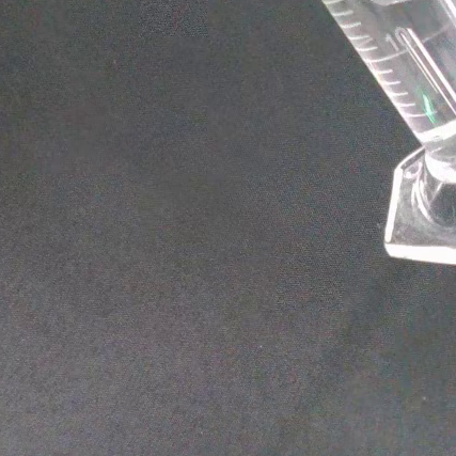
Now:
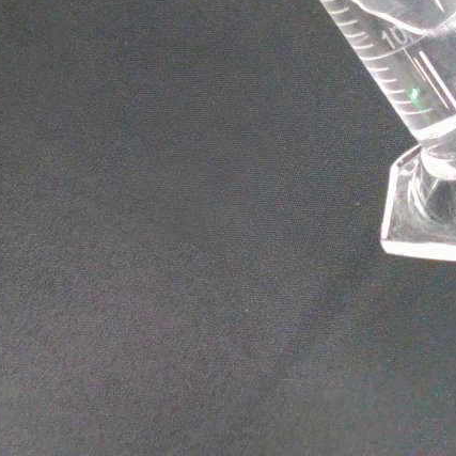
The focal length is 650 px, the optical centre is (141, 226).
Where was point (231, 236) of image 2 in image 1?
[238, 265]
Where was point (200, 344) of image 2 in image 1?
[210, 385]
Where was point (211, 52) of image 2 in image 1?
[206, 68]
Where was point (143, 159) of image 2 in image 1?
[138, 185]
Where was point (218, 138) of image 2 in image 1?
[218, 159]
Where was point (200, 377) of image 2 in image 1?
[212, 422]
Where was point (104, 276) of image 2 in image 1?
[101, 313]
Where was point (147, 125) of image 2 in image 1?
[141, 148]
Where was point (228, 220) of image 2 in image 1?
[233, 247]
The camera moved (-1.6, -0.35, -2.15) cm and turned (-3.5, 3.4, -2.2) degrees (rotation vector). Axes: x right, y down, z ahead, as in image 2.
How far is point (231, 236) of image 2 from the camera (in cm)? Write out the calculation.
Match in image 1: (238, 265)
Lens distortion: small
Corrected for the turn = (238, 265) rotated by (3.5, -3.4, 2.2) degrees = (198, 228)
Shift in x = 198 - 231 = -33 px
Pixels from centre = 198 - 141 = 57 px
Depth = (focal length * move right - pixels from centre * move ahead) / shift = (650 * (-1.6) - 57 * (-2.15)) / (-33) = (-1040 - (-122.55)) / (-33) = -917.45 / (-33) = 27.8 cm
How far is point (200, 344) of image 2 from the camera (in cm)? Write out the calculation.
Match in image 1: (210, 385)
Lens distortion: small
Corrected for the turn = (210, 385) rotated by (3.5, -3.4, 2.2) degrees = (165, 345)
Shift in x = 165 - 200 = -35 px
Pixels from centre = 165 - 141 = 24 px
Depth = (focal length * move right - pixels from centre * move ahead) / shift = (650 * (-1.6) - 24 * (-2.15)) / (-35) = (-1040 - (-51.6)) / (-35) = -988.4 / (-35) = 28.2 cm
